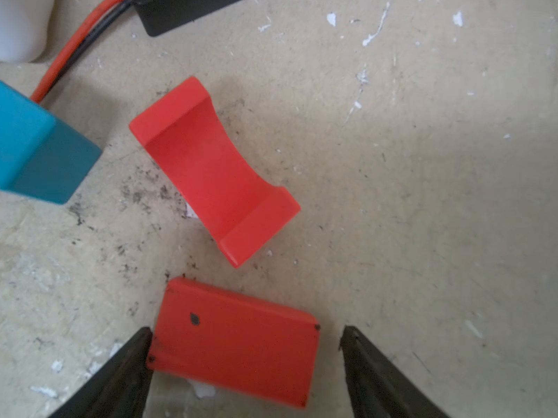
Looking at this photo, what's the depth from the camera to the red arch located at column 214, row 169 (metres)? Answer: Approximately 0.098 meters
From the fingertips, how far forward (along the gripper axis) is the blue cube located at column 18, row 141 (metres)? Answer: Approximately 0.021 meters
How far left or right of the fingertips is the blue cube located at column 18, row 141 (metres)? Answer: Left by 0.077 meters
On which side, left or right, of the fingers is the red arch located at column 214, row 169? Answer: Left
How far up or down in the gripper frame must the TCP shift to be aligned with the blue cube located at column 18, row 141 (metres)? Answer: Up by 0.070 meters
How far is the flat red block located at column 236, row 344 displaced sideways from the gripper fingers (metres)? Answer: Left by 0.003 meters
